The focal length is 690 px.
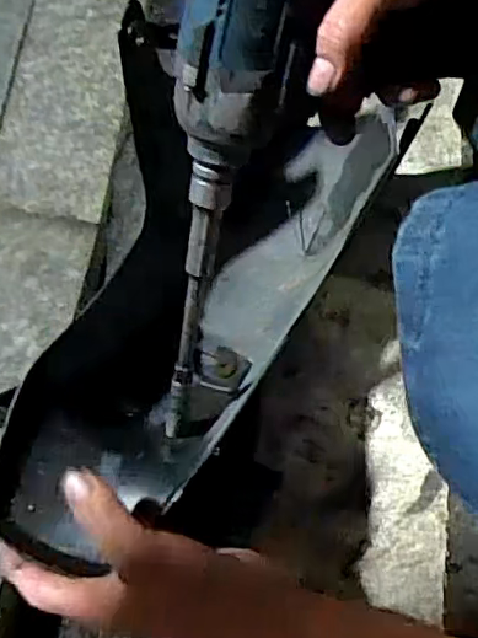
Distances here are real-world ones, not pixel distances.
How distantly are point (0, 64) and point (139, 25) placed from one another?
0.27 meters

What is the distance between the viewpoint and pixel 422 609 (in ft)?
1.67

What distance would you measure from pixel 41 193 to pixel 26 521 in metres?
0.32

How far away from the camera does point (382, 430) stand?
1.790 feet

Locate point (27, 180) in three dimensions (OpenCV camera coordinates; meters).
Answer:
(-0.188, -0.127, 0.641)

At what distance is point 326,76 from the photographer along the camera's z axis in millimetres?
340

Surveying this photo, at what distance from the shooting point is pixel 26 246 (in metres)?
0.62

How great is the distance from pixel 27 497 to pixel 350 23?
1.047 ft

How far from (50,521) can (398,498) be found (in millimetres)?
260

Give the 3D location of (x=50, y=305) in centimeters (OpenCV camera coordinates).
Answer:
(-15.5, -1.2, 59.6)

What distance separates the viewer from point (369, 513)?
529 mm

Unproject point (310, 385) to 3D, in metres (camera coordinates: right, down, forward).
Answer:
(0.059, 0.053, 0.557)

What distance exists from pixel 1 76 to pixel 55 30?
71mm

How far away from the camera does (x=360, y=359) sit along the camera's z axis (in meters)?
0.56

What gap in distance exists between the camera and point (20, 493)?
42.4cm

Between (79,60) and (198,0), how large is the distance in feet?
1.26

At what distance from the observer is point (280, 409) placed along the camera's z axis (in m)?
0.55

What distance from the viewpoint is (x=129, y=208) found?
634 millimetres
